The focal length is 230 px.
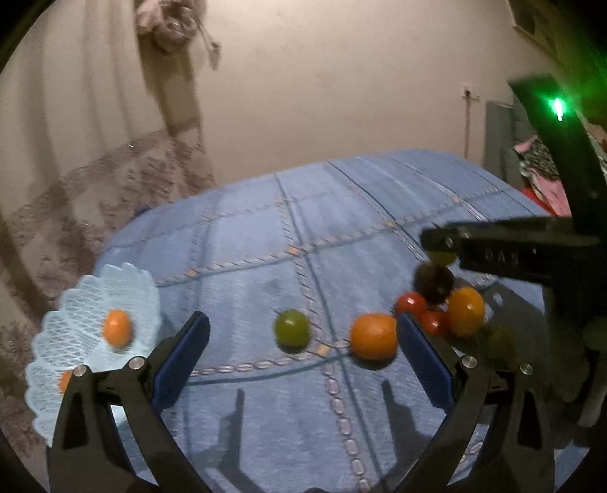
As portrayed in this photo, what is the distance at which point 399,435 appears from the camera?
107 millimetres

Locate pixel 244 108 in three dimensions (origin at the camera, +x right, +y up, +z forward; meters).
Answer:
(-0.257, 0.640, 0.899)

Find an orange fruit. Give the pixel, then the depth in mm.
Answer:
[373, 336], 144 mm

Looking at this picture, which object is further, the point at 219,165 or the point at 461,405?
the point at 219,165

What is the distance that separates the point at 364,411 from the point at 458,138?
4.967 feet

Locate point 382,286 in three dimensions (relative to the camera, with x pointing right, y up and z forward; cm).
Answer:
(7.8, -3.5, 21.2)

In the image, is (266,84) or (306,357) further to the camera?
(266,84)

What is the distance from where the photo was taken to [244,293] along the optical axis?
0.754ft

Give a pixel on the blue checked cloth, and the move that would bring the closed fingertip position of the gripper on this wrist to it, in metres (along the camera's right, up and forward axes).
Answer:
(265, 235), offset (-0.046, 0.053, 0.171)

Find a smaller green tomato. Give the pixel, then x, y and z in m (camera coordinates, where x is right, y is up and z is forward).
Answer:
(291, 329), at (-0.007, -0.060, 0.168)

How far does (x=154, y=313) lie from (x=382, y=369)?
0.180 metres

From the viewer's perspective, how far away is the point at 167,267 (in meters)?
0.275

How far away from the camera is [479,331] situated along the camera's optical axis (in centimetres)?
14.9

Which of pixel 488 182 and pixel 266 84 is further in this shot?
pixel 266 84

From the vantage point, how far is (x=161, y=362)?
66 mm

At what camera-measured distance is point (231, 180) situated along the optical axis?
1089 mm

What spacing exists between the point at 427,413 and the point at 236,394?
140 mm

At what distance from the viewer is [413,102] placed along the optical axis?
3.070 ft

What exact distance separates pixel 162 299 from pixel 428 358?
0.863 feet

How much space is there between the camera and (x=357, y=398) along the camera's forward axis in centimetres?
13.6
